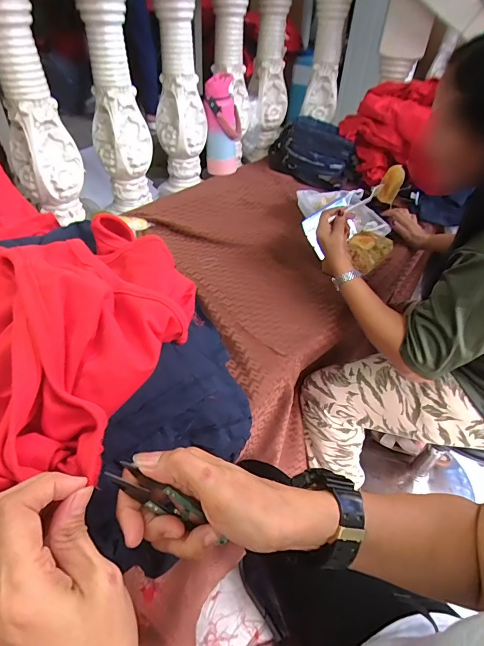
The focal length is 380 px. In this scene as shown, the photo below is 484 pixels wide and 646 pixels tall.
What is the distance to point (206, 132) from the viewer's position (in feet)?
3.55

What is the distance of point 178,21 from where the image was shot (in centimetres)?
92.6

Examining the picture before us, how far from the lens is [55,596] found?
18.6 centimetres

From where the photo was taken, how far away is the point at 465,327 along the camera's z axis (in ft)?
1.91

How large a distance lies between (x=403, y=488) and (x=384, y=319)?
2.285ft

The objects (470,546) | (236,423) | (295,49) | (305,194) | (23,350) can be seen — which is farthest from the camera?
(295,49)

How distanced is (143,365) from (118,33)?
0.85m

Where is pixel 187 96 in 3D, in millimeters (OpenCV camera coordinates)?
(-146, -610, 1013)

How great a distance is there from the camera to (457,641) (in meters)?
0.25

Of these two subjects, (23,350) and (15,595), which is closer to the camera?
(15,595)

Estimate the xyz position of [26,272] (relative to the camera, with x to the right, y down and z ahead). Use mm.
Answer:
(-179, -42, 312)

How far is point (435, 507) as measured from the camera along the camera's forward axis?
1.068 ft

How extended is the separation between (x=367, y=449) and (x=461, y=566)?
94.4 cm

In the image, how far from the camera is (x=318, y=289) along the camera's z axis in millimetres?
827

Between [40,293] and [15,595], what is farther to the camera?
[40,293]

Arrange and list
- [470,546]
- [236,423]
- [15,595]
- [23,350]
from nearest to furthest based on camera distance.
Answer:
[15,595], [23,350], [470,546], [236,423]

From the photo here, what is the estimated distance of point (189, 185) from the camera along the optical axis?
1159 mm

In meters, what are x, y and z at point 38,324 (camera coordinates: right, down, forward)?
(-0.148, 0.001, 0.274)

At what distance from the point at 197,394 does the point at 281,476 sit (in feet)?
1.30

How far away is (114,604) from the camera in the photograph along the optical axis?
0.20 metres

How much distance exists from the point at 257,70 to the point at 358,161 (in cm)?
44.0

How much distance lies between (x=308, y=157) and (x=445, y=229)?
453mm

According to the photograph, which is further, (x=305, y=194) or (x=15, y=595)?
(x=305, y=194)
